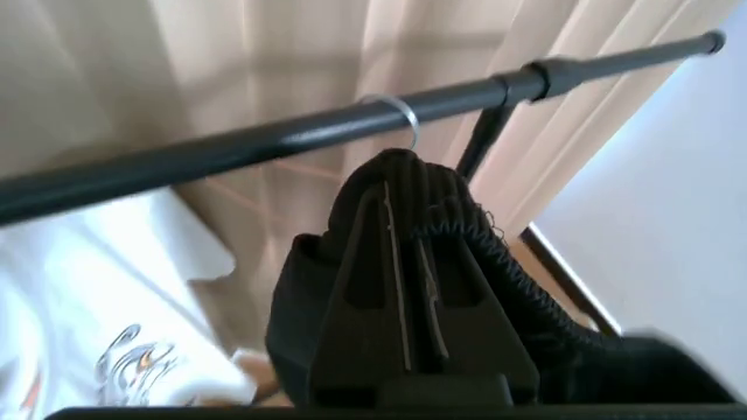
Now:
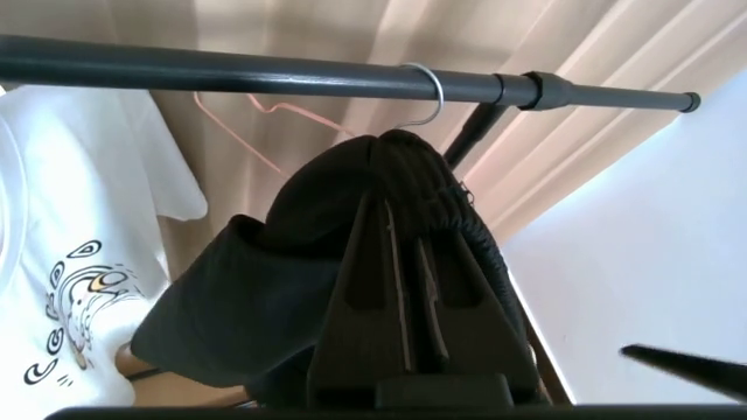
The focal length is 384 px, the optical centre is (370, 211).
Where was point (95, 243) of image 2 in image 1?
[133, 327]
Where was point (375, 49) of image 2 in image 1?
[363, 66]
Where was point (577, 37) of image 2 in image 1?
[569, 0]
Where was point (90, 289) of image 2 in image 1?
[139, 368]
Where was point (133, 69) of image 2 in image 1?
[120, 180]
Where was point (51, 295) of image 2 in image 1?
[102, 389]
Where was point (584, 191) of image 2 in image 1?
[608, 149]
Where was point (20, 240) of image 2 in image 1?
[59, 351]
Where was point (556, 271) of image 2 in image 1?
[597, 235]
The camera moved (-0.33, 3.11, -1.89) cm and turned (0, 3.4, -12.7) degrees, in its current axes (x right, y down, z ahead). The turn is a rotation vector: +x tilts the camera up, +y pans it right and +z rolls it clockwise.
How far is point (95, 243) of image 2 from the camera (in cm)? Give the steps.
In image 1: (133, 327)
Lens distortion: small
Without the rotation = (133, 327) rotated by (0, -3.4, 12.7) degrees = (80, 272)
Disparity in y = 272 − 243 = 29 px
Pixels from centre = 272 − 211 = 61 px
Depth = (focal length × move down − pixels from centre × move ahead) / disparity = (384 × 3.11 − 61 × (-1.89)) / 29 = (1194.24 − (-115.29)) / 29 = 1309.53 / 29 = 45.2 cm
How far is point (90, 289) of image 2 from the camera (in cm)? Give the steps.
In image 1: (139, 368)
Lens distortion: small
Without the rotation = (139, 368) rotated by (0, -3.4, 12.7) degrees = (76, 315)
Disparity in y = 315 − 289 = 26 px
Pixels from centre = 315 − 211 = 104 px
Depth = (focal length × move down − pixels from centre × move ahead) / disparity = (384 × 3.11 − 104 × (-1.89)) / 26 = (1194.24 − (-196.56)) / 26 = 1390.8 / 26 = 53.5 cm
